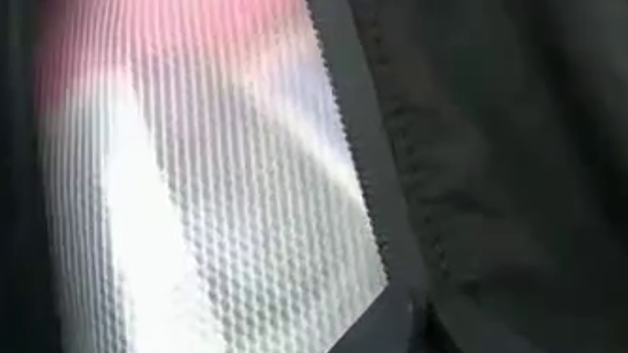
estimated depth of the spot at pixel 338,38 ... 109 mm
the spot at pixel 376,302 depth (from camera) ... 96 mm
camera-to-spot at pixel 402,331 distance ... 84 mm
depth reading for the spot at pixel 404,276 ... 99 mm
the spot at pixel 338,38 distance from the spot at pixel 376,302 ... 47 mm
